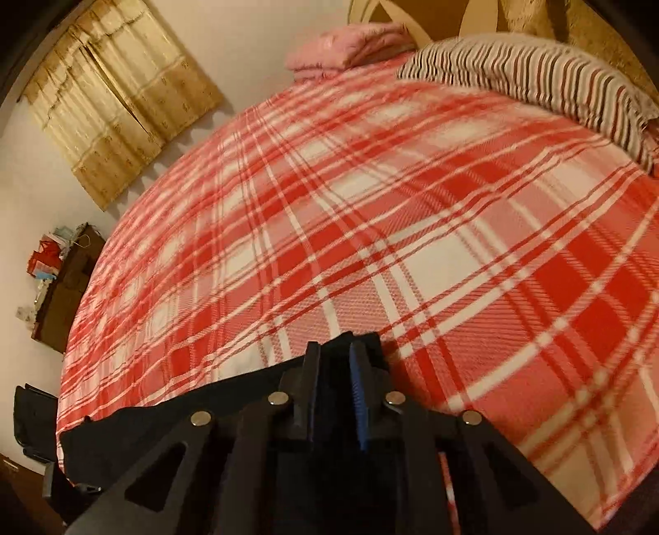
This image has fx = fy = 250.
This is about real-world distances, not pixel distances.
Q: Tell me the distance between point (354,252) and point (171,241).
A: About 42.7 centimetres
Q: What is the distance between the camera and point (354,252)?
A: About 20.4 centimetres
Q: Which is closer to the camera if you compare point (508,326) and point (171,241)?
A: Point (508,326)
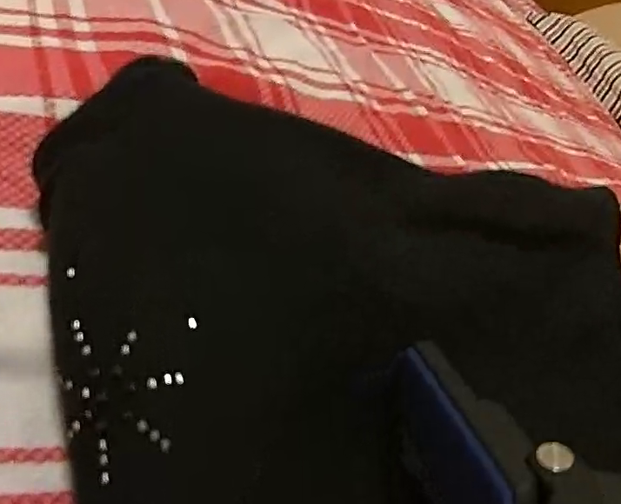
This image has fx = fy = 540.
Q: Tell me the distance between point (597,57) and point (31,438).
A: About 112.8 centimetres
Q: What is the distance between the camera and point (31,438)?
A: About 10.1 centimetres
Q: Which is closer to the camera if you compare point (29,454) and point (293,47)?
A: Point (29,454)
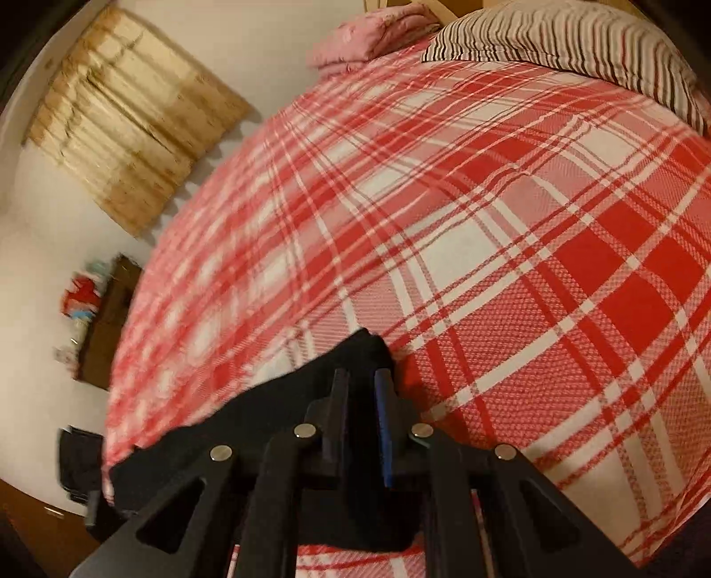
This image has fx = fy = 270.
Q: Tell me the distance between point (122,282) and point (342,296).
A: About 274.1 centimetres
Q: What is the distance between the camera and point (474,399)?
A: About 11.0 centimetres
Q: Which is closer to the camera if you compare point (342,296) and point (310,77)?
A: Point (342,296)
